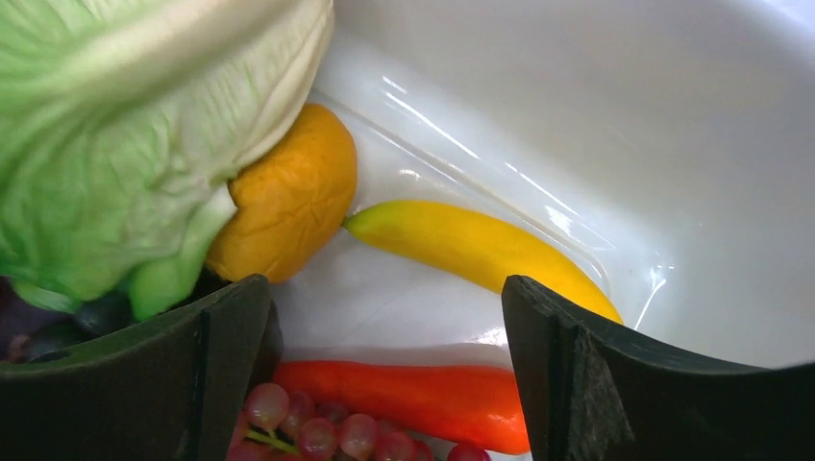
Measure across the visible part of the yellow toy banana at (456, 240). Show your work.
Physical span: about 12.3 cm
Edges: (369, 208), (606, 296)
Span in the image = sqrt((606 - 369)^2 + (296 - 208)^2) = 253 px
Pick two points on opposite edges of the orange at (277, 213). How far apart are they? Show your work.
Physical span: about 8.3 cm
Edges: (218, 274), (352, 137)
Span in the image = sqrt((352 - 218)^2 + (274 - 137)^2) = 192 px
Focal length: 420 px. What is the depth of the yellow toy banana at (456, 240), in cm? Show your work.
Depth = focal length * physical span / span in the image = 420 * 12.3 / 253 = 20.4 cm
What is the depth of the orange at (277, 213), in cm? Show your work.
Depth = focal length * physical span / span in the image = 420 * 8.3 / 192 = 18.2 cm
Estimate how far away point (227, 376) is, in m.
0.112
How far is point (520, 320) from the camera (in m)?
0.127
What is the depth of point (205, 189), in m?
0.153
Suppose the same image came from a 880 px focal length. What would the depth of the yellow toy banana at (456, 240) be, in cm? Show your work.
Depth = focal length * physical span / span in the image = 880 * 12.3 / 253 = 42.8 cm
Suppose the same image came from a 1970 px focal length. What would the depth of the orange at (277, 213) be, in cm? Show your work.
Depth = focal length * physical span / span in the image = 1970 * 8.3 / 192 = 85.2 cm
